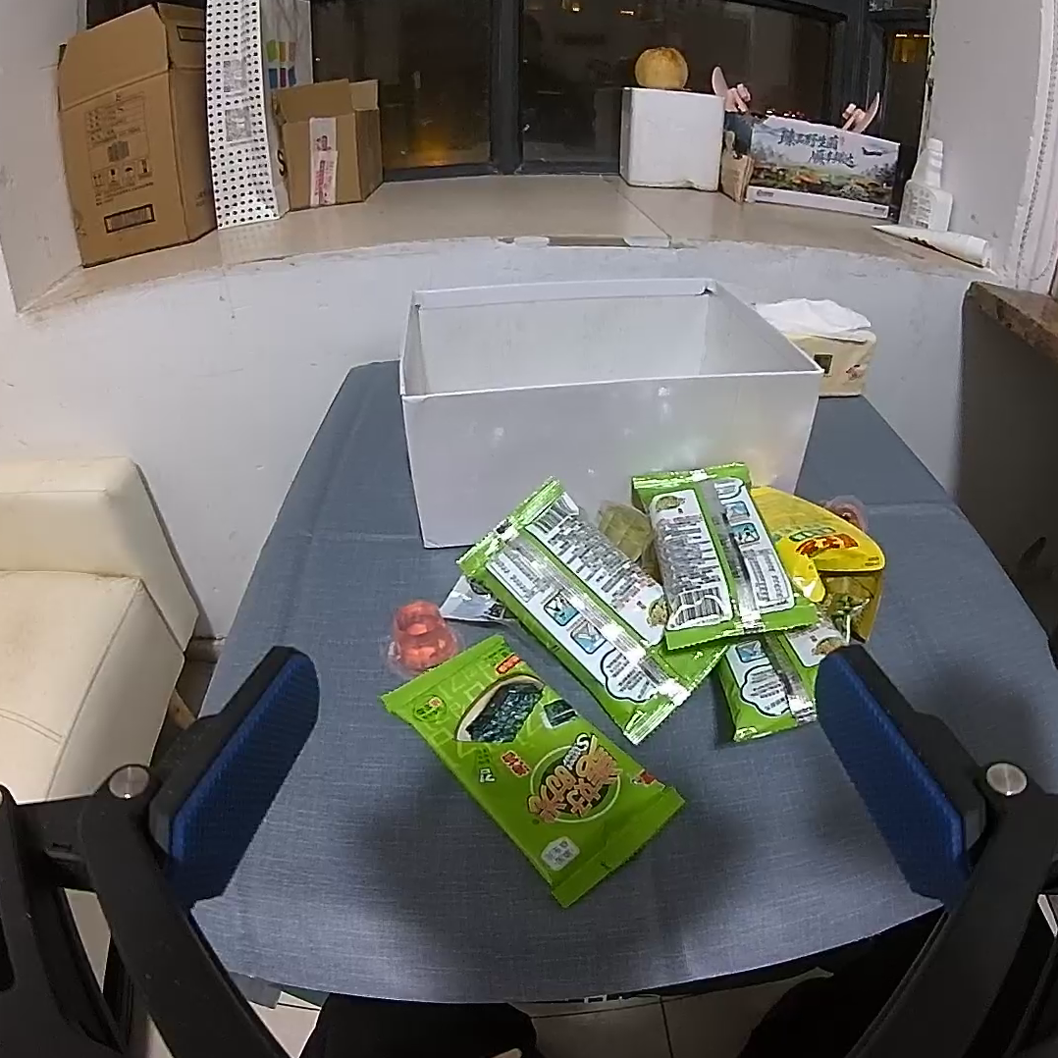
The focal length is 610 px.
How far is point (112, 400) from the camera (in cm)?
66.5
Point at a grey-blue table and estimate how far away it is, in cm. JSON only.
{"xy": [407, 876], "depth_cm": 23.1}
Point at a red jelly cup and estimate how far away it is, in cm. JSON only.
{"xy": [419, 636], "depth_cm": 32.3}
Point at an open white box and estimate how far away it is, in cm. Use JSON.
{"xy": [604, 425], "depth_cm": 38.2}
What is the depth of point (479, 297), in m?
0.521
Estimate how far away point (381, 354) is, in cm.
69.3
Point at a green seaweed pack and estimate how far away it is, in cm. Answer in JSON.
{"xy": [530, 764], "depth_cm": 27.3}
